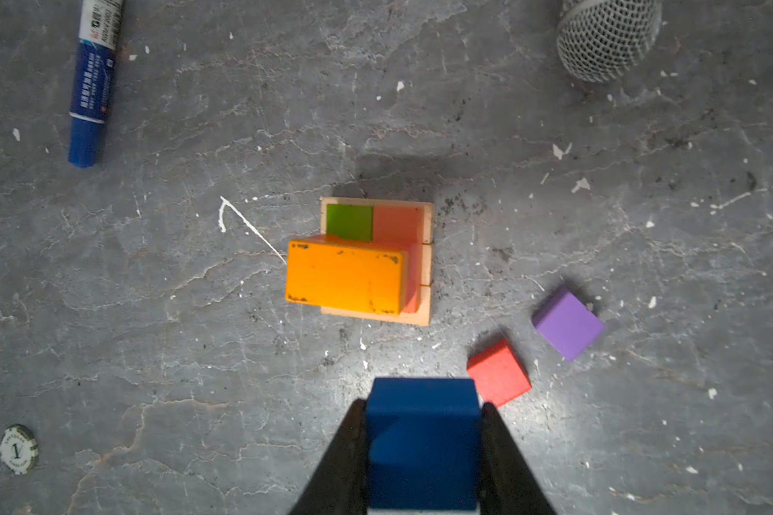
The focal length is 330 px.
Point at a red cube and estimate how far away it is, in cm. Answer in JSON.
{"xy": [498, 378], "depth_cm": 20.4}
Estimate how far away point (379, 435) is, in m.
0.083
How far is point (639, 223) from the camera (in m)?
0.201
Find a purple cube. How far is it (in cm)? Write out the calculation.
Position in the image: (568, 325)
Opposite edges: (549, 341), (585, 306)
Span in the image = √((585 − 549)² + (341 − 306)²) = 50 px
Actual span ≈ 2.9 cm
Distance from the camera = focal length × actual span / span in the image = 330 × 2.9 / 50 = 19.1 cm
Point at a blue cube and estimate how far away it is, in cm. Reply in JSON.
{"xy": [423, 442], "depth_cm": 8.3}
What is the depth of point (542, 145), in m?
0.207
